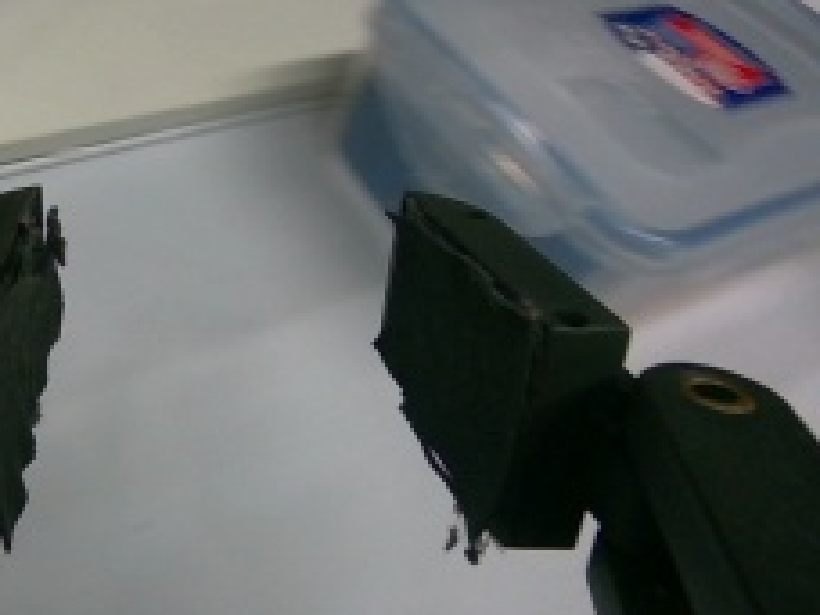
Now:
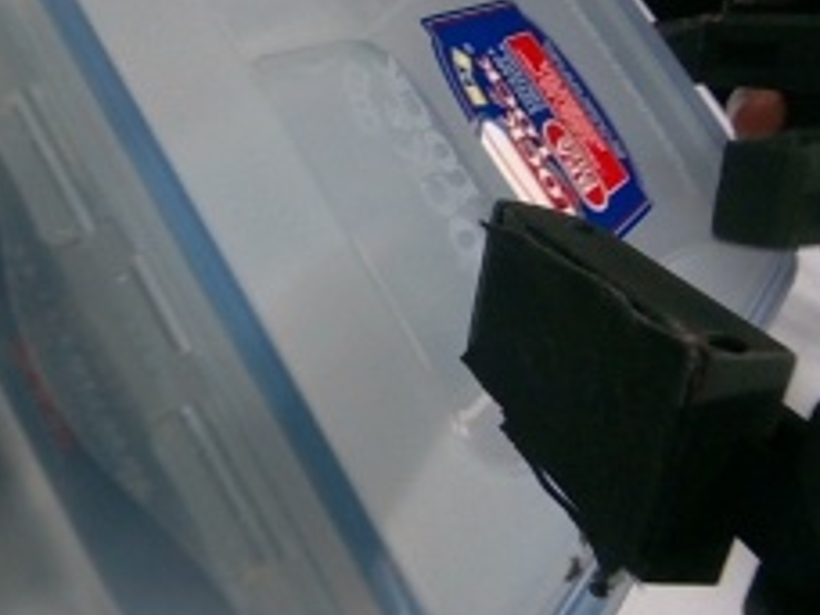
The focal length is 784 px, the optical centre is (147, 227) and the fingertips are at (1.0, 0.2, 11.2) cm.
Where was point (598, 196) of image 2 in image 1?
[738, 85]
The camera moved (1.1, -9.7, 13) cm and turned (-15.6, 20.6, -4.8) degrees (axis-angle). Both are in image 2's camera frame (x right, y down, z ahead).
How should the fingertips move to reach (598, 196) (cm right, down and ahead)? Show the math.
Same point in image 1: (738, 85)
Lens distortion: small
With the camera's turn undone = (738, 85) rotated by (15.6, -20.6, 4.8) degrees = (419, -70)
Shift in y = -70 - 196 = -266 px
Pixels from centre = -70 - 227 = -297 px
Depth = (focal length * move down - pixels from centre * move ahead) / shift = (784 * (-9.7) - (-297) * 13) / (-266) = (-7604.8 - (-3861)) / (-266) = -3743.8 / (-266) = 14.1 cm
Right of the camera = (x - centre x) * depth / focal length = (598 - 147) * 14.1 / 784 = 8.1 cm
Down from the camera = (y - centre y) * depth / focal length = (196 - 227) * 14.1 / 784 = -0.6 cm
From the fingertips = (right, down, depth) - fingertips = (8.1, -0.6, 14.1) - (1.0, 0.2, 11.2) = (7.1, -0.8, 2.9) cm
If I closed now, would that point be between the fingertips? no
